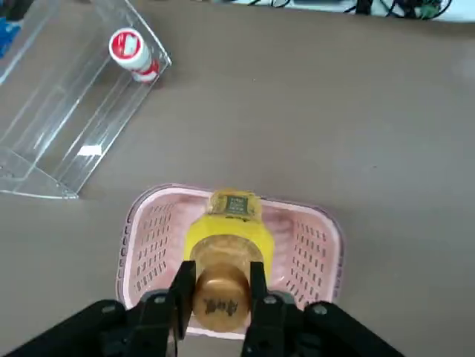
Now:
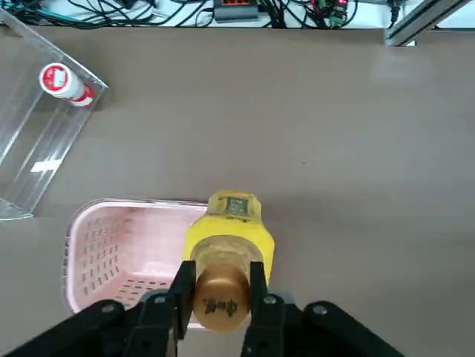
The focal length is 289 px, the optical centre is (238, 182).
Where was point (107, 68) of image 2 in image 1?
[172, 44]
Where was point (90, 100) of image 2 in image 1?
[155, 75]
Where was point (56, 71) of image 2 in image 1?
[128, 37]
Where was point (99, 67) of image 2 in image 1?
[163, 42]
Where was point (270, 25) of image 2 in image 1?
[354, 11]
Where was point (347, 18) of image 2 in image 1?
[441, 8]
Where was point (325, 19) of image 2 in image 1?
[416, 8]
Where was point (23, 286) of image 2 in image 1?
[61, 272]
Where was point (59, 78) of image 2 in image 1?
[130, 45]
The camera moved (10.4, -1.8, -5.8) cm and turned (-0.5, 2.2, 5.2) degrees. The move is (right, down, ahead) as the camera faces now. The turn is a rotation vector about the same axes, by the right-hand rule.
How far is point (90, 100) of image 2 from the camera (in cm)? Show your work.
Match in image 1: (155, 75)
Lens distortion: small
Corrected for the turn = (155, 75) rotated by (0.5, -2.2, -5.2) degrees = (133, 79)
Disparity in x = 133 - 90 = 43 px
Pixels from centre = 133 - 238 = -105 px
Depth = (focal length × move right - pixels from centre × move ahead) / disparity = (289 × 10.4 - (-105) × (-5.8)) / 43 = (3005.6 - 609) / 43 = 2396.6 / 43 = 55.7 cm
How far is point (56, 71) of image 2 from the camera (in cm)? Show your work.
Match in image 1: (128, 37)
Lens distortion: small
Corrected for the turn = (128, 37) rotated by (0.5, -2.2, -5.2) degrees = (101, 43)
Disparity in x = 101 - 56 = 45 px
Pixels from centre = 101 - 238 = -137 px
Depth = (focal length × move right - pixels from centre × move ahead) / disparity = (289 × 10.4 - (-137) × (-5.8)) / 45 = (3005.6 - 794.6) / 45 = 2211 / 45 = 49.1 cm
